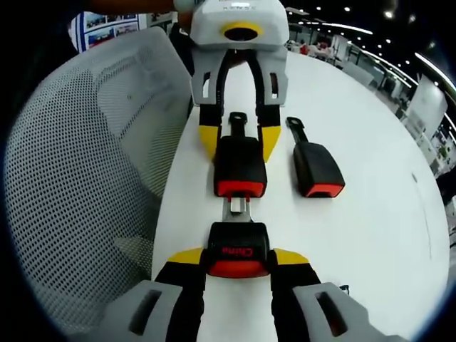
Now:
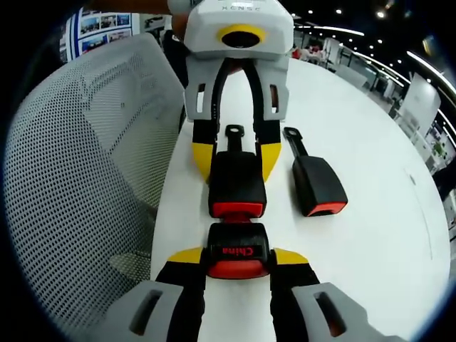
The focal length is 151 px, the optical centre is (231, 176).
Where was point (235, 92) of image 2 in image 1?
[239, 83]
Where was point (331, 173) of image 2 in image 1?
[329, 158]
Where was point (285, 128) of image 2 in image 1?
[288, 118]
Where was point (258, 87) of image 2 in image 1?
[260, 76]
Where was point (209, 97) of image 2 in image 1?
[213, 84]
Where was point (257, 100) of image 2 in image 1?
[259, 88]
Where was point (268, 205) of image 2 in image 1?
[268, 185]
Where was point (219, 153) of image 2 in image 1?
[223, 137]
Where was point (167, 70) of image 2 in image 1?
[175, 61]
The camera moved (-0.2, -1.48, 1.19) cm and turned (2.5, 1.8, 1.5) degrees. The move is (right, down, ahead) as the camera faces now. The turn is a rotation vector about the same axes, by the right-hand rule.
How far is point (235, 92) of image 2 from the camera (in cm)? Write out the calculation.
Match in image 1: (239, 83)
Lens distortion: too large to triangulate
Estimated depth ≈ 33.5 cm
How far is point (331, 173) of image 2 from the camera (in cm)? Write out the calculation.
Match in image 1: (329, 158)
Lens distortion: too large to triangulate
Estimated depth ≈ 15.2 cm
